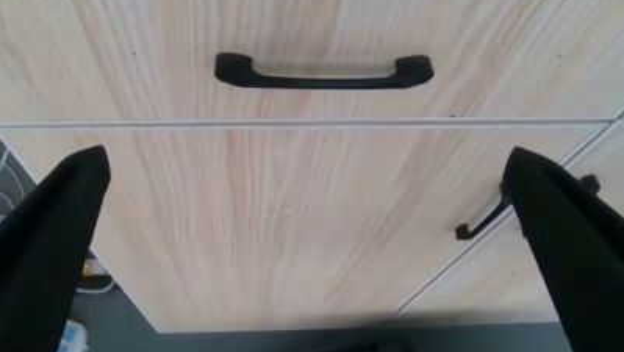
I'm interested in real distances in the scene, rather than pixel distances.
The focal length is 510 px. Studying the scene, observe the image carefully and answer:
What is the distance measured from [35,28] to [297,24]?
13.3 cm

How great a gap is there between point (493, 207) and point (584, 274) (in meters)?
0.421

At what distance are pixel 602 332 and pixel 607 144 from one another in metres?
0.366

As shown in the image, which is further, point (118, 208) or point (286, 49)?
point (118, 208)

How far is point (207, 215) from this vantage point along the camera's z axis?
0.468 meters

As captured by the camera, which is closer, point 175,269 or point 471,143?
point 471,143

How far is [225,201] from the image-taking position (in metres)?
0.448

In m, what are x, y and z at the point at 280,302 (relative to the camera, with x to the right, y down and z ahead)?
(-0.047, 0.187, 0.767)

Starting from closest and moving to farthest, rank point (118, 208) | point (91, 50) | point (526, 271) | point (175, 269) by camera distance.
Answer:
point (91, 50) < point (118, 208) < point (175, 269) < point (526, 271)

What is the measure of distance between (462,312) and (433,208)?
48.1 centimetres

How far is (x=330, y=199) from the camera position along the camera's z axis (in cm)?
46.2

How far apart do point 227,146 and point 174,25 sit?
121mm

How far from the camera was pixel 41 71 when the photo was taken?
281 mm

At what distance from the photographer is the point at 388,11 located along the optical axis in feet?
0.881

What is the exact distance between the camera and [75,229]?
0.105m

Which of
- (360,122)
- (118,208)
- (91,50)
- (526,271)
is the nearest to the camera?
(91,50)

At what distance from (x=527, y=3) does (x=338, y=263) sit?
0.402 m

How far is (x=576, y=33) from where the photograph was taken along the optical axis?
0.979 feet

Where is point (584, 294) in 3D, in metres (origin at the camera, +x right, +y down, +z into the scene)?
(0.051, 0.022, 0.102)

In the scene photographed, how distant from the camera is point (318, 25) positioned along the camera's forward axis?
27.2 cm

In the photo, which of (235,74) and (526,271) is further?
(526,271)

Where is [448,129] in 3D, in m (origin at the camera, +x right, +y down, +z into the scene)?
(0.095, -0.033, 0.376)

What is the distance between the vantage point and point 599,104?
0.364 meters
